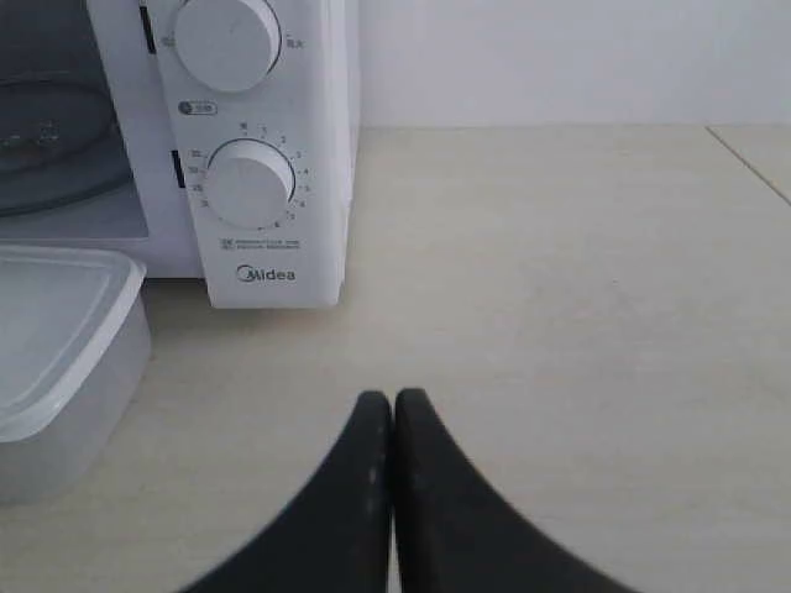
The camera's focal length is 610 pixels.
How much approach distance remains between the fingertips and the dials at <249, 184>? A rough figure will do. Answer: 21 cm.
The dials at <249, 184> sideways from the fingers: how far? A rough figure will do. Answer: Best guess: 7 cm left.
